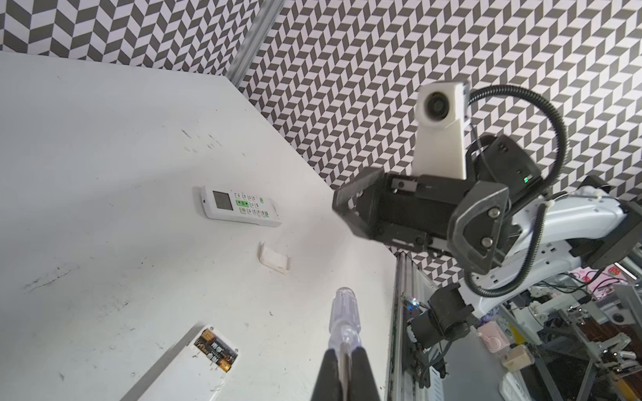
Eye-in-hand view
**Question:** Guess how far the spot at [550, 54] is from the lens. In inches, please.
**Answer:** Approx. 22.7 in.

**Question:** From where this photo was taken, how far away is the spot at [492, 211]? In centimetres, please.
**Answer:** Approx. 19.2 cm.

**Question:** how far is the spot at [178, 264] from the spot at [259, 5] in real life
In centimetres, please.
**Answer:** Approx. 67.6 cm.

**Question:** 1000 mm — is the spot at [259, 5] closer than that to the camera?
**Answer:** Yep.

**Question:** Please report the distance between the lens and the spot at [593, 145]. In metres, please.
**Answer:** Approx. 0.608 m.

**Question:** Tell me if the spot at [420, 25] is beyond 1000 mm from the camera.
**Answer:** Nope.

